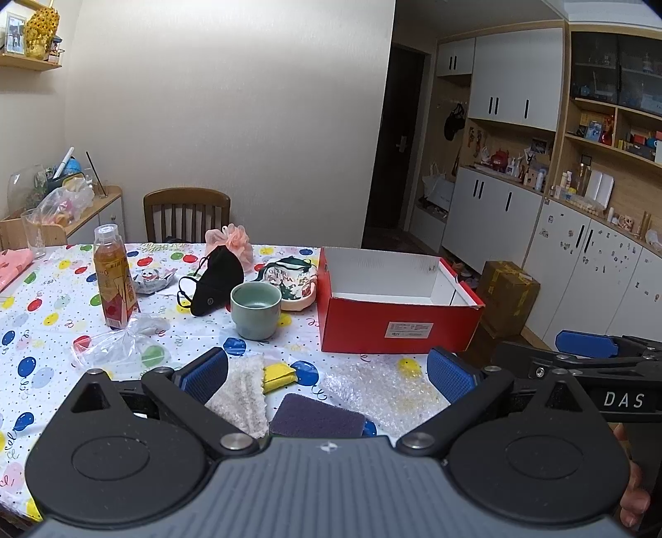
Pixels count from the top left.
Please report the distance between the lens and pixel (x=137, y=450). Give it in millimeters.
49 mm.

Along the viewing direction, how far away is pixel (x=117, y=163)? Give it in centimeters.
117.6 cm.

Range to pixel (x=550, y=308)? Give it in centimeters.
165.9 cm.

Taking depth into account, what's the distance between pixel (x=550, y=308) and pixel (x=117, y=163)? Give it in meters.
2.650 m.

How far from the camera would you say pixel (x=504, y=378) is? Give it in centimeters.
8.3 cm.

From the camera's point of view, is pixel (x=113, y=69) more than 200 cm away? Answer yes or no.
No.

